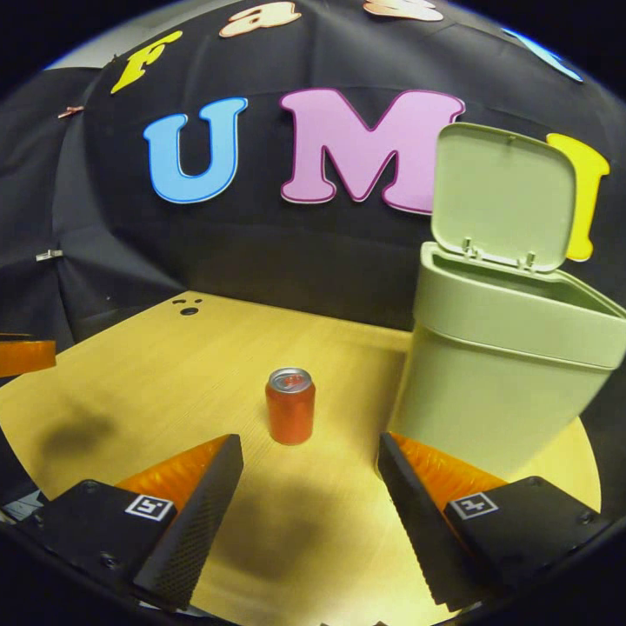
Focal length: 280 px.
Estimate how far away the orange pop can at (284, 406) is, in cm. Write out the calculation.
Physical size ≈ 5.6 cm
Edge pixels: (268, 406), (313, 406)
Size in the image = 313 − 268 = 45 px
Distance from the camera = focal length × physical size / size in the image = 280 × 5.6 / 45 = 34.8 cm
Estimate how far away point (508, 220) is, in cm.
26.3
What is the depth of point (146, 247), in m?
0.754
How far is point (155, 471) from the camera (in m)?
0.091
